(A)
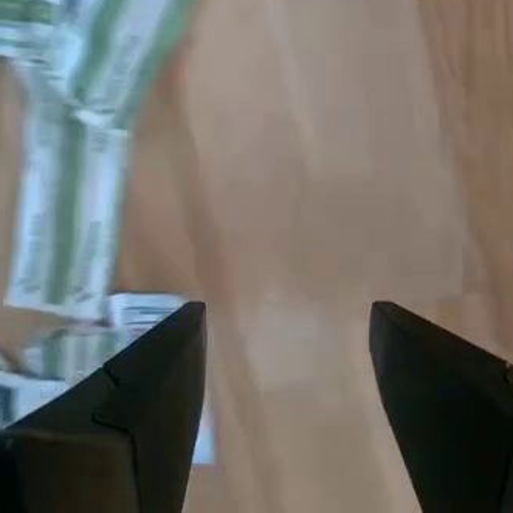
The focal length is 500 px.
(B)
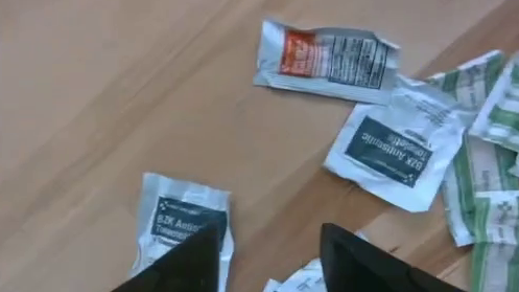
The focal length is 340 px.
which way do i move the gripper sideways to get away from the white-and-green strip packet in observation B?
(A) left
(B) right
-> A
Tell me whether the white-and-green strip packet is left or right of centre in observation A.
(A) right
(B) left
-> B
